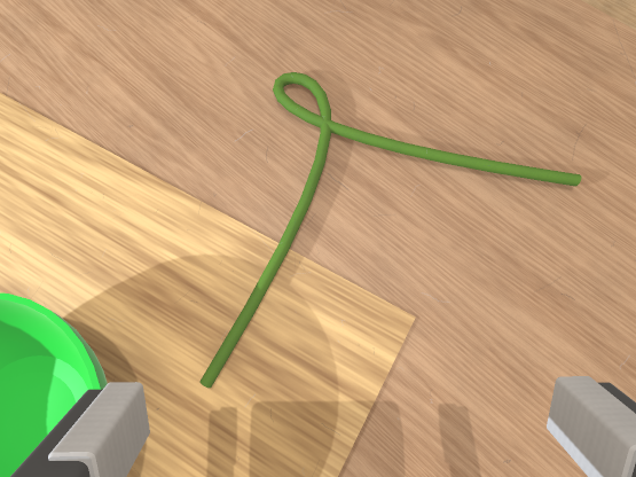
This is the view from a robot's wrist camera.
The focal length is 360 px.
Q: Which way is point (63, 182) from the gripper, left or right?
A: Should be left.
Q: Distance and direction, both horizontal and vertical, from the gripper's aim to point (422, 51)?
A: Move the gripper 2.6 inches right and 4.8 inches up.
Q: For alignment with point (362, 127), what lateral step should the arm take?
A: Roughly 1.0 inches right for point (362, 127).
